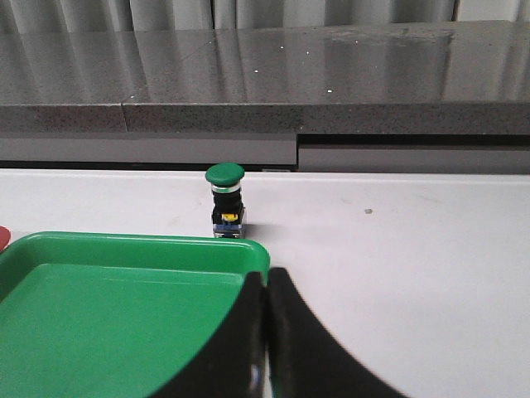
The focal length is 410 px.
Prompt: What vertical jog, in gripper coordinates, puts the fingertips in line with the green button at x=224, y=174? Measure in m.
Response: 0.053 down

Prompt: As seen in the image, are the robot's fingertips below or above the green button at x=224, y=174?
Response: below

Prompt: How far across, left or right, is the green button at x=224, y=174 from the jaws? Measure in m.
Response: 0.042 left

